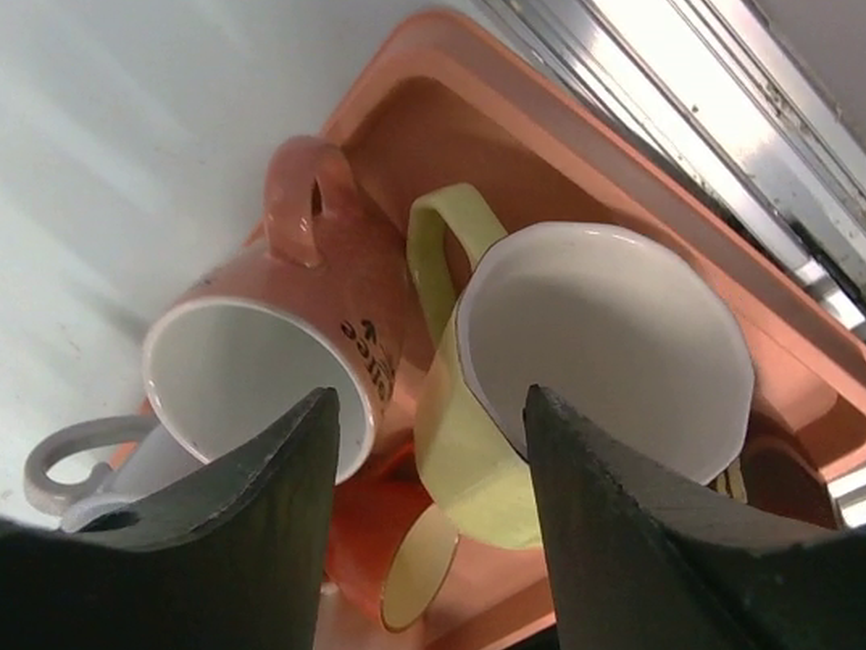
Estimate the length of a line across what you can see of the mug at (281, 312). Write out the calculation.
True size ≈ 5.7 cm
Edge pixels: (218, 268), (391, 390)
Apparent size = sqrt((391 - 218)^2 + (390 - 268)^2) = 212 px
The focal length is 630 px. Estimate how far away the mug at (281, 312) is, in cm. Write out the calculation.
Distance = focal length * true size / apparent size = 630 * 5.7 / 212 = 16.9 cm
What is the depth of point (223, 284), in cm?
16.3
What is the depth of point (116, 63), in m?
0.240
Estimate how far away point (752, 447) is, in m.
0.228
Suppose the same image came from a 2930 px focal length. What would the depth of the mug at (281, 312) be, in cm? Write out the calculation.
Distance = focal length * true size / apparent size = 2930 * 5.7 / 212 = 78.8 cm
